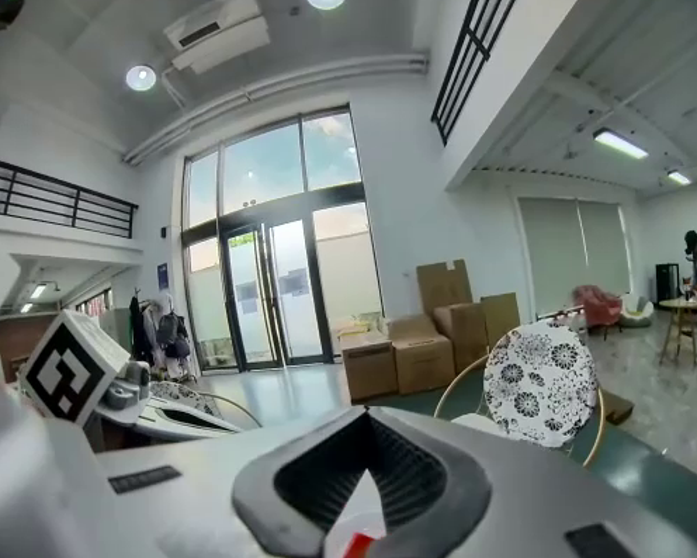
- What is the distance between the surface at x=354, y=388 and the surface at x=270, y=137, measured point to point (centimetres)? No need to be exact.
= 417
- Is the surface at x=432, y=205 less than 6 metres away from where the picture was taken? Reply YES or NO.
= YES
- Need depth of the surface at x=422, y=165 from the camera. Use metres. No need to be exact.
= 2.84
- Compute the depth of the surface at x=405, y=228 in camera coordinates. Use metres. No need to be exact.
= 2.82
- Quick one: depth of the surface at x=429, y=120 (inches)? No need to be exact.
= 113
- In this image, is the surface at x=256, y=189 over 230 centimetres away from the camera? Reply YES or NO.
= YES
